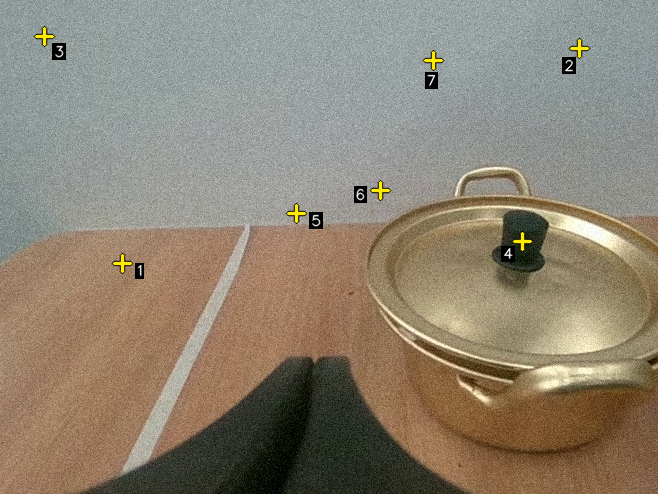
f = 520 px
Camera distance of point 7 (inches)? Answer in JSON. {"estimate_in": 16.5}
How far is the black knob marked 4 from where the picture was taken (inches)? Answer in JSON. {"estimate_in": 10.2}
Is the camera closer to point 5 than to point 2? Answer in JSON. {"estimate": false}
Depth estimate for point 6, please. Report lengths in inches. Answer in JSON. {"estimate_in": 19.1}
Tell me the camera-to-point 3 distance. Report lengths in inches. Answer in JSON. {"estimate_in": 17.6}
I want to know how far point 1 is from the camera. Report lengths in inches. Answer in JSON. {"estimate_in": 18.7}
